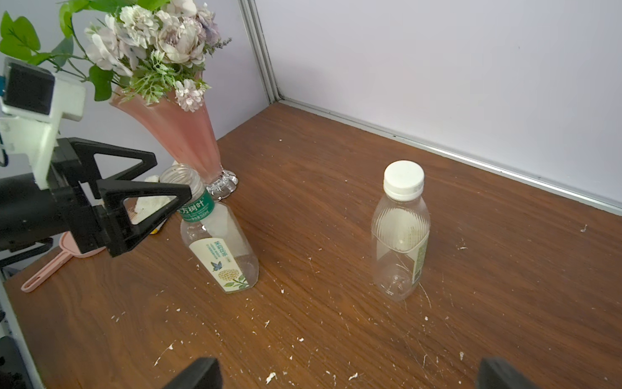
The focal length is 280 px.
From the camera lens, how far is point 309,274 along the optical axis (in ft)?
1.499

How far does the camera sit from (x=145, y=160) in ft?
1.206

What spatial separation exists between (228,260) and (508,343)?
1.265 ft

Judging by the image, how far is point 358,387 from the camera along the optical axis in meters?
0.330

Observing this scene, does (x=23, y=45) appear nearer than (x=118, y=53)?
No

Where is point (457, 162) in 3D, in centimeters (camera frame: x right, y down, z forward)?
(32.1, -6.5, 59.1)

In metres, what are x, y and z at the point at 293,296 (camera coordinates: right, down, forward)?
(-0.024, 0.150, 0.434)

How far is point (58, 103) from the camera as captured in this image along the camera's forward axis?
0.865 feet

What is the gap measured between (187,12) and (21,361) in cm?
53.9

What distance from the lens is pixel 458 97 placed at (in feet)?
1.701

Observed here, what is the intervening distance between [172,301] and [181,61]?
341 millimetres

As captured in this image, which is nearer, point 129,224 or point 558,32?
point 129,224

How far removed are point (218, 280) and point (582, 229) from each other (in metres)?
0.587

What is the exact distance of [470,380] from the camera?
311mm

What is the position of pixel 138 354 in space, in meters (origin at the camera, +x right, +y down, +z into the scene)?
(-0.247, 0.217, 0.417)

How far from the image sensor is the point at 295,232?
1.729 feet

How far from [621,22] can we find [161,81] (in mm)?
610

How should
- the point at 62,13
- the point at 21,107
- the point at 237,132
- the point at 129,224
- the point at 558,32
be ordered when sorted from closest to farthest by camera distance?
the point at 21,107
the point at 129,224
the point at 558,32
the point at 62,13
the point at 237,132

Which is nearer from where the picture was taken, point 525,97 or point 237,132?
point 525,97

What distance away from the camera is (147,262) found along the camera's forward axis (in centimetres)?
53.7

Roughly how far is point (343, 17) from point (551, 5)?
0.358 m

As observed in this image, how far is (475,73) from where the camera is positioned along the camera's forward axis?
47.8 centimetres

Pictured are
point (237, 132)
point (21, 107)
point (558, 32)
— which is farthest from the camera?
point (237, 132)
